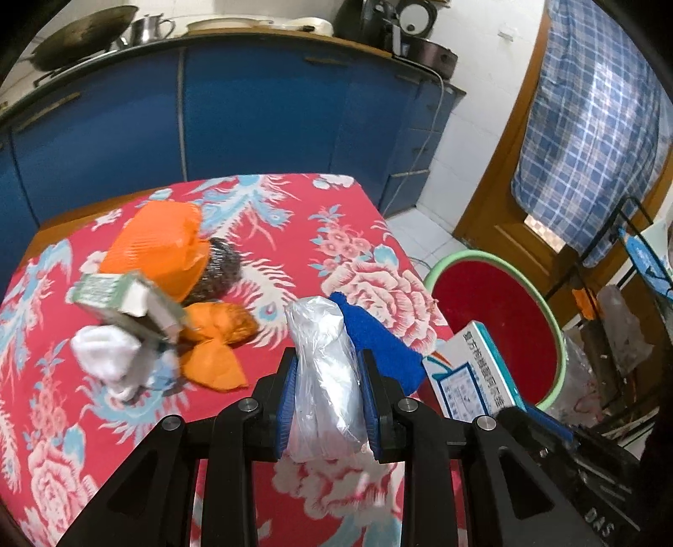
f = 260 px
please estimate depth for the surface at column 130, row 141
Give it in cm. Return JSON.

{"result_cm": 33.6}

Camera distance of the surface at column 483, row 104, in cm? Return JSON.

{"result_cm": 86.7}

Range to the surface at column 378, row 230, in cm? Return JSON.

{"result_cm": 30.9}

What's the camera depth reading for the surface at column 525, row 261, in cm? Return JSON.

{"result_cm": 109.2}

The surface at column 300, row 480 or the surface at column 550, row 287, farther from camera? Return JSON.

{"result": "surface at column 550, row 287"}

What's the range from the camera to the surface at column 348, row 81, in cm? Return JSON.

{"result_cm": 57.3}

